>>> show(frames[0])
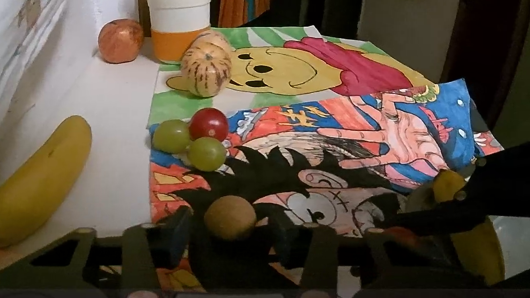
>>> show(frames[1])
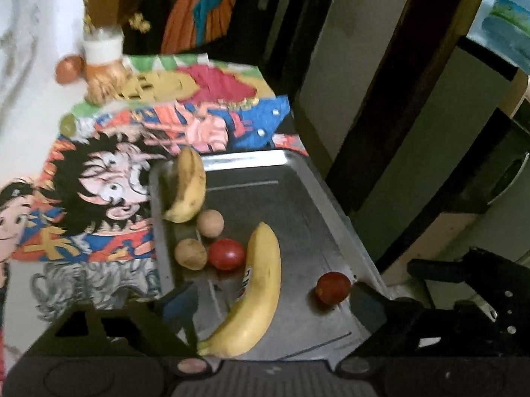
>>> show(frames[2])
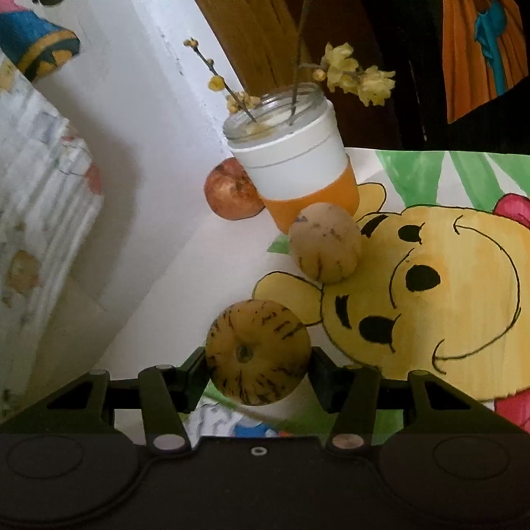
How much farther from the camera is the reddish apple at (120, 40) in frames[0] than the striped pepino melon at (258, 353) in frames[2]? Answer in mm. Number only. 227
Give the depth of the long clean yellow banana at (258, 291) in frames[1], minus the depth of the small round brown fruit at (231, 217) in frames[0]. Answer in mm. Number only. 63
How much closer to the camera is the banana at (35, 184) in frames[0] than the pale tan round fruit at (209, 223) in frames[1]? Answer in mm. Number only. 108
